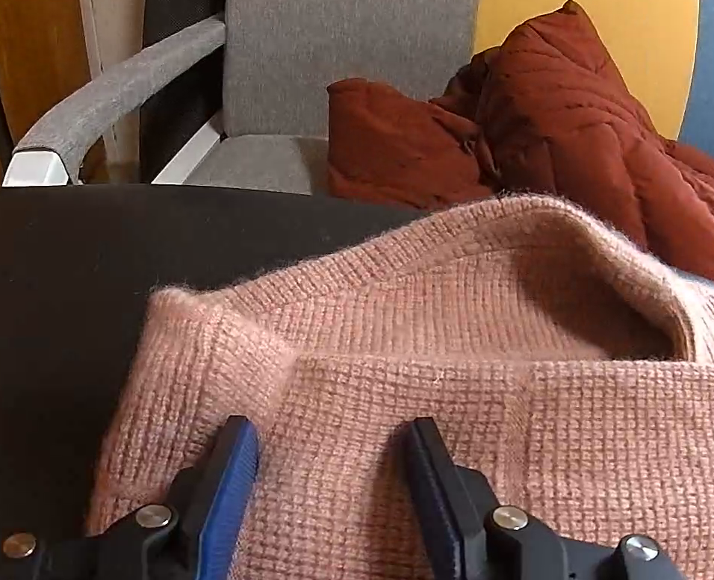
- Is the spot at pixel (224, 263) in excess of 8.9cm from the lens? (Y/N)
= Y.
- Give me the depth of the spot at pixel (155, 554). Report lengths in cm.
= 6.4
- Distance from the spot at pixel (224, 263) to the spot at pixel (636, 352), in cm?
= 16.1
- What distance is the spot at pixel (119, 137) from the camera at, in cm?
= 109.6
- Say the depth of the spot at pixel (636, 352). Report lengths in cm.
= 13.2
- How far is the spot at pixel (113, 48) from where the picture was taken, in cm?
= 91.9
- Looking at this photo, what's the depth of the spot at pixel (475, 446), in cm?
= 10.8
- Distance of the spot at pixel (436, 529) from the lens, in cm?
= 7.9
